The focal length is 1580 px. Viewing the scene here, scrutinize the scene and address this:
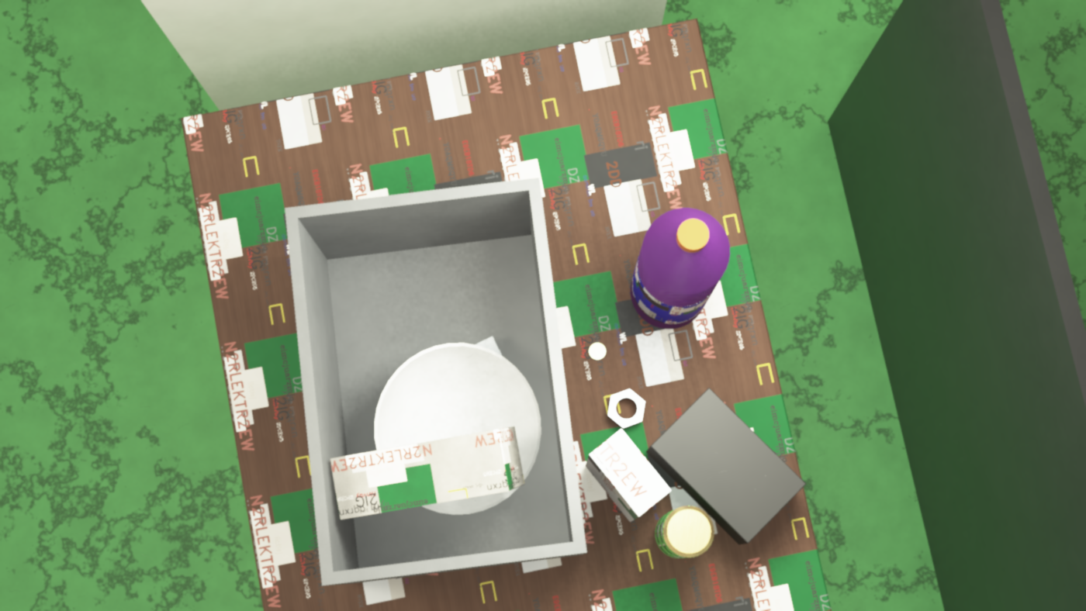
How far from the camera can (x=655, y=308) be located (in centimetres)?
169.9

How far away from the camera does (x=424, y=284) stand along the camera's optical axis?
5.921 ft

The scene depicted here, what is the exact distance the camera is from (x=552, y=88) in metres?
1.846

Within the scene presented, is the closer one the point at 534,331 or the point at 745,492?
the point at 745,492

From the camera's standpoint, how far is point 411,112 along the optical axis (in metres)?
1.842

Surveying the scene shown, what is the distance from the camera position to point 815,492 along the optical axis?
2.421 meters

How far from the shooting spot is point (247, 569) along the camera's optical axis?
7.888 feet

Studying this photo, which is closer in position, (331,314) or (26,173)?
(331,314)

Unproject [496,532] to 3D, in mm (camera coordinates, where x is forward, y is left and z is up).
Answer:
(1758, 52, -253)

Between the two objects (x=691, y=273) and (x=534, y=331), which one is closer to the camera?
(x=691, y=273)

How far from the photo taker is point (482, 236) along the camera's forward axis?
179.2 centimetres

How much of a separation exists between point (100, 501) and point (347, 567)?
0.902m

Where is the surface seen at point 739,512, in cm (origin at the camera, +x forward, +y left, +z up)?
(168.0, -21.0, -22.0)

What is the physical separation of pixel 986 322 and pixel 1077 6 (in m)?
0.882

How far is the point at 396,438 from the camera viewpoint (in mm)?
1719

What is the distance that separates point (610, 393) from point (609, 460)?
7.75 inches

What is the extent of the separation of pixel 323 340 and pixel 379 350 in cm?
11.7

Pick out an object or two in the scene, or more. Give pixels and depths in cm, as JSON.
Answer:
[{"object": "box", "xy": [626, 475], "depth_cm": 159.6}, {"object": "coin", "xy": [597, 351], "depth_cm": 179.2}]
